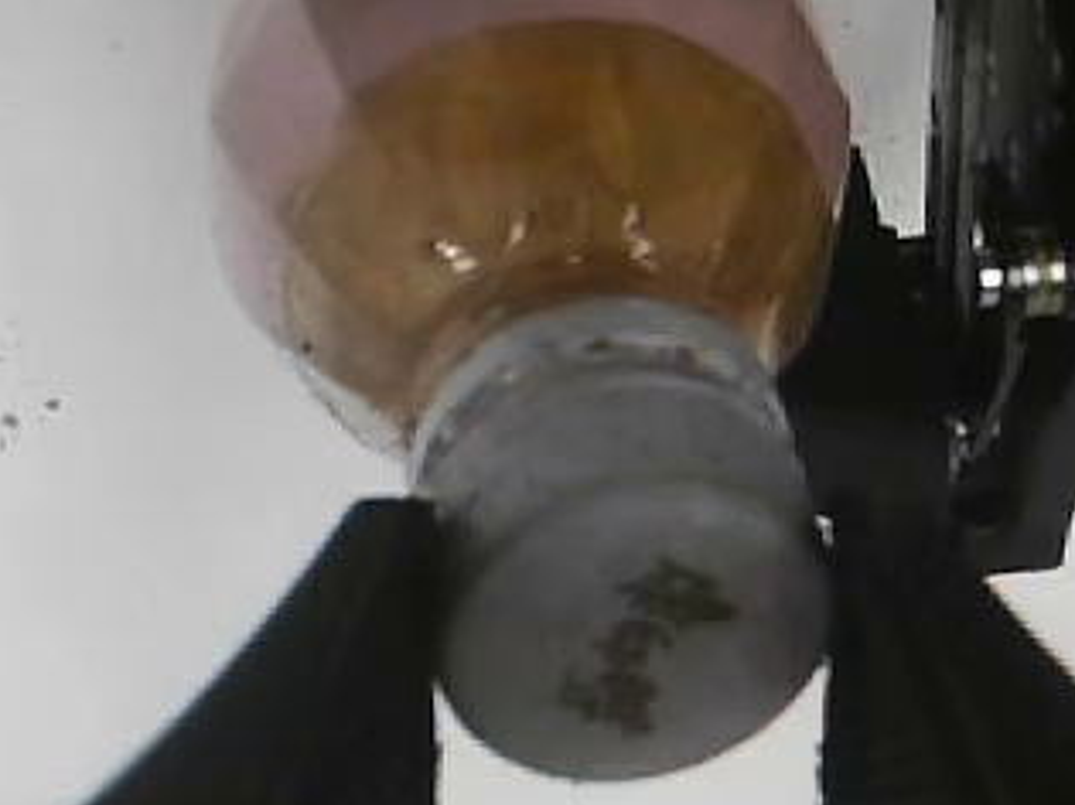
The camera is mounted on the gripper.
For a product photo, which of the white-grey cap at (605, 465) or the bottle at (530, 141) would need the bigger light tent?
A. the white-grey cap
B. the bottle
B
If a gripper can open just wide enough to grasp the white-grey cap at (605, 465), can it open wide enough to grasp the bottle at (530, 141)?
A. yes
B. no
B
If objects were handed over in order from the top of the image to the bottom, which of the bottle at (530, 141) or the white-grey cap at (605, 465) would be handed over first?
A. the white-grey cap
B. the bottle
B
